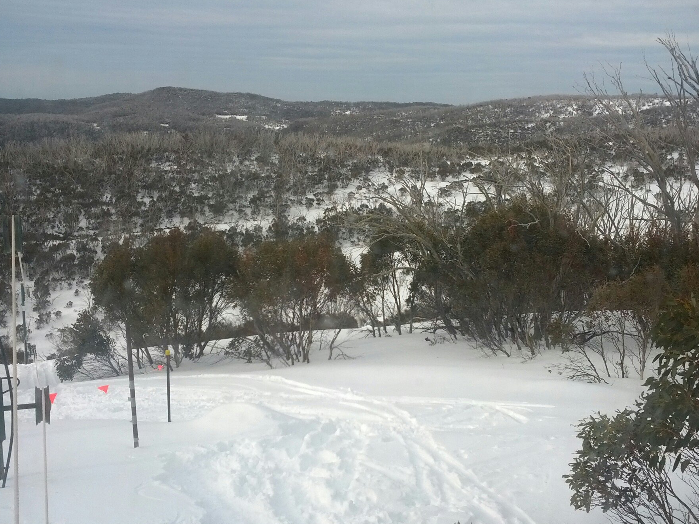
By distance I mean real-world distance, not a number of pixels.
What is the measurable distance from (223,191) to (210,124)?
2524 centimetres

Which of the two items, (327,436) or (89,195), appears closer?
(327,436)

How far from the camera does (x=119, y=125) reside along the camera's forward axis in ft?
186

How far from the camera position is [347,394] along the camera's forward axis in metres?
10.5

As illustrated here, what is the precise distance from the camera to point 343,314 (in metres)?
17.2

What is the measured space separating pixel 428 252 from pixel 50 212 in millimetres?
23771

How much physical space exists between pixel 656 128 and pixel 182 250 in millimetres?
22046

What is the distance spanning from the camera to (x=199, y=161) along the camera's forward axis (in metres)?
39.5

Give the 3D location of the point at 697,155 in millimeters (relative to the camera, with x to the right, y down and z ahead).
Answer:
(8229, -2517, 14604)

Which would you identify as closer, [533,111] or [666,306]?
[666,306]

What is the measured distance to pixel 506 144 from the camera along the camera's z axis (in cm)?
4411

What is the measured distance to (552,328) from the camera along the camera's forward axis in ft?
41.9

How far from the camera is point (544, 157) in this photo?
62.4ft

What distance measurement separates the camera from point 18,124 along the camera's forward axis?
1891 inches

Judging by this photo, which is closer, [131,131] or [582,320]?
[582,320]

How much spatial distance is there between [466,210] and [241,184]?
22512 mm

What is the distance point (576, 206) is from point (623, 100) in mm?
3640

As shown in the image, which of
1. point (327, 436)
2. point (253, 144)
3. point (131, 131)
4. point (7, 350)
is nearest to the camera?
point (327, 436)

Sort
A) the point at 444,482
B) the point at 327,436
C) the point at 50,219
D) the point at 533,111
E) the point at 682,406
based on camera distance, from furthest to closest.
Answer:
the point at 533,111 > the point at 50,219 > the point at 327,436 > the point at 444,482 > the point at 682,406

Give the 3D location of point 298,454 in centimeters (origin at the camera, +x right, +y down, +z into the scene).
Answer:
(-54, 204, 649)

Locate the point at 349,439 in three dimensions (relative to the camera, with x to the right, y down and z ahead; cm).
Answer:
(0, 207, 716)

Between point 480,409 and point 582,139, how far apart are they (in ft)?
35.1

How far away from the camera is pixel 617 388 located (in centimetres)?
947
